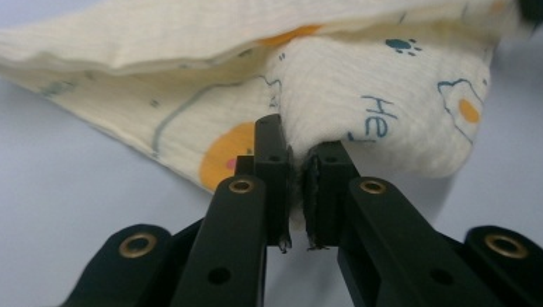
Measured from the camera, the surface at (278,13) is 15.8 centimetres away.
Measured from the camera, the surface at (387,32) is 12.6 centimetres away.
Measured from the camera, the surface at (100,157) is 14.4 centimetres away.
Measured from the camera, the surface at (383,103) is 9.6 centimetres away.
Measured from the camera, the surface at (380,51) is 11.6 centimetres away.
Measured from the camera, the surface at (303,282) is 11.7 centimetres away.
